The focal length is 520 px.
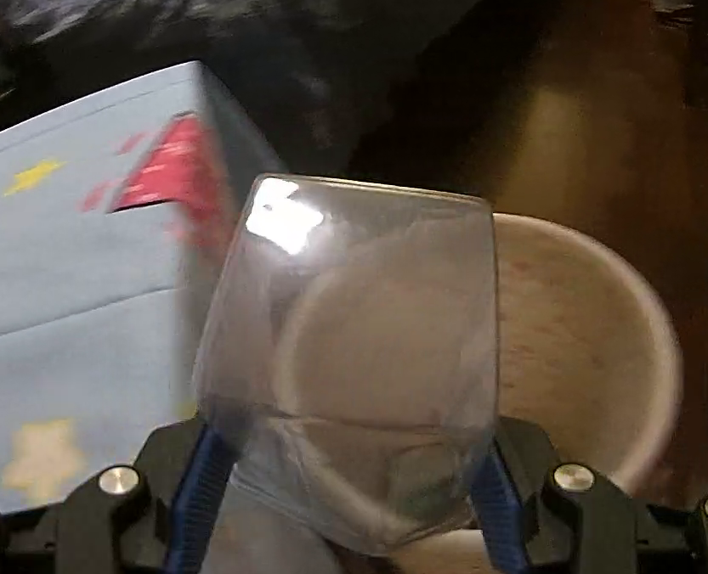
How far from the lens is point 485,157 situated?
1.108 metres

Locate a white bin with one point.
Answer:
[620,329]

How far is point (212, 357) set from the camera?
8.7cm

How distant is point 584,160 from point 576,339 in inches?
33.18

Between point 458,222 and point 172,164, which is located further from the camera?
point 172,164

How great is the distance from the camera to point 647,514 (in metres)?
0.071

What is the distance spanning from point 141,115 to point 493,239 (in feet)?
1.168

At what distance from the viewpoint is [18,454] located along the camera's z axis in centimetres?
16.7

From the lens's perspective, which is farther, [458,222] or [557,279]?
[557,279]

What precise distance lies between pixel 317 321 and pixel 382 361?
0.013 metres

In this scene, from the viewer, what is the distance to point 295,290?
9.4cm

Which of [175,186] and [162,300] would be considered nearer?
[162,300]

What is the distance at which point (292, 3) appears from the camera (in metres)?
0.606

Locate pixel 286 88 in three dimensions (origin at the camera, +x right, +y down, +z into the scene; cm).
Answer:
(-8.7, -25.3, 63.2)

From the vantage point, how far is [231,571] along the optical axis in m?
0.151

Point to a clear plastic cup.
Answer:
(356, 337)

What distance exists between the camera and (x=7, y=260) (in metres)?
0.260

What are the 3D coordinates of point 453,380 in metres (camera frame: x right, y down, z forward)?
(0.016, 0.015, 0.084)
